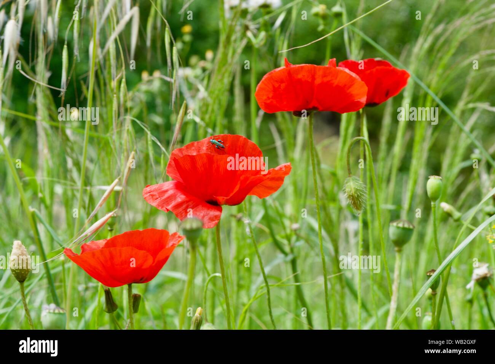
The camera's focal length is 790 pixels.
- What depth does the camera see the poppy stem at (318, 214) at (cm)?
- Approximately 42.3 centimetres.
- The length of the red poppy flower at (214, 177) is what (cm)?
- Approximately 7.6 centimetres.
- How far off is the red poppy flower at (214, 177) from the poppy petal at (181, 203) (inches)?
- Approximately 0.8 inches.
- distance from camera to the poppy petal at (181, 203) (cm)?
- Approximately 39.5 centimetres.
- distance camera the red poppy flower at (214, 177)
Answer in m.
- Approximately 0.395 metres.
